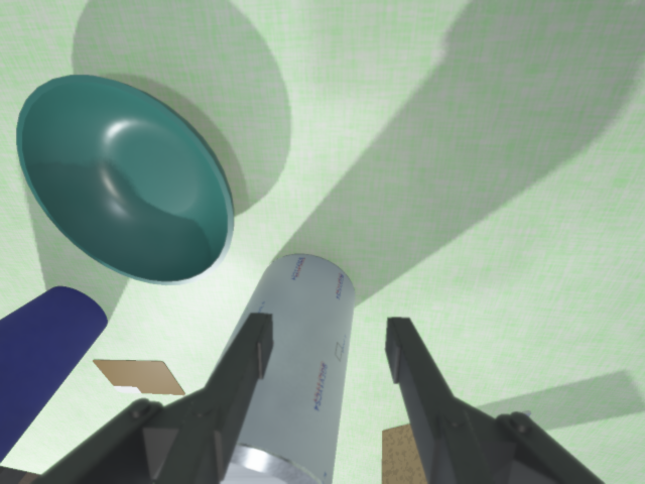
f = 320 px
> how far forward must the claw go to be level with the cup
About 7.7 centimetres along the axis.
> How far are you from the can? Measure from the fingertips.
roughly 2.5 centimetres
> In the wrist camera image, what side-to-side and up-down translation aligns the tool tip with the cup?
Shift 20.2 centimetres left and 6.7 centimetres down.
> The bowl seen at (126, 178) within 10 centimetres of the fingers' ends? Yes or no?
No.
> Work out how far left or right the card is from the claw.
It's 19.2 centimetres left.
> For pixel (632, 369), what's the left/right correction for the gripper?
Something like 20.1 centimetres right.
